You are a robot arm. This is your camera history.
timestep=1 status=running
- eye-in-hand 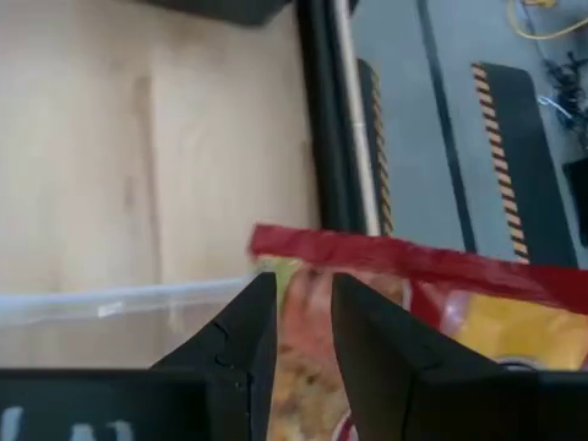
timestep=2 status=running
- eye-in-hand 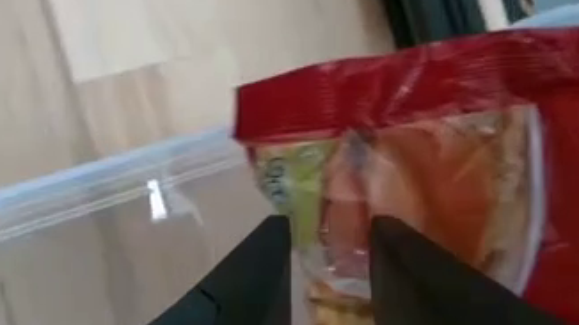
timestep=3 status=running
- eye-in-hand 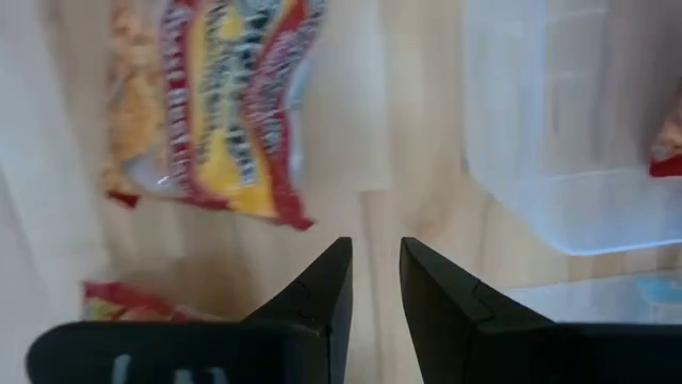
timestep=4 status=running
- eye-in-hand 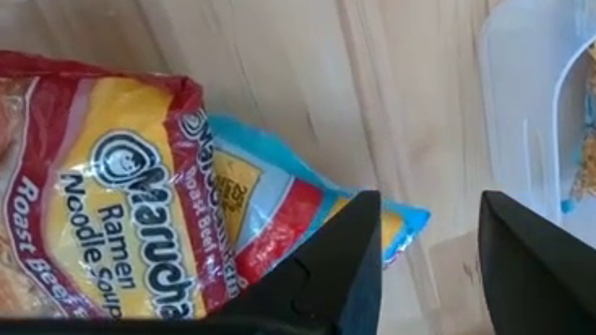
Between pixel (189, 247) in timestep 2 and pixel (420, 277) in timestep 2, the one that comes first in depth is pixel (420, 277) in timestep 2.
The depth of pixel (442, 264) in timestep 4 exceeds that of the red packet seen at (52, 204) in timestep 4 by 11 cm.
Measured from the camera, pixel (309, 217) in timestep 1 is 21 cm away.
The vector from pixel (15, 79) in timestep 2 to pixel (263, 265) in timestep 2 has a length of 9 cm.
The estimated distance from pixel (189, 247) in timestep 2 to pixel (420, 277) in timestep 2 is 8 cm.
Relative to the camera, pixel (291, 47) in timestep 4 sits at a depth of 24 cm.
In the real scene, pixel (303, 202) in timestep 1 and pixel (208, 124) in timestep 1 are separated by 6 cm, point to point.
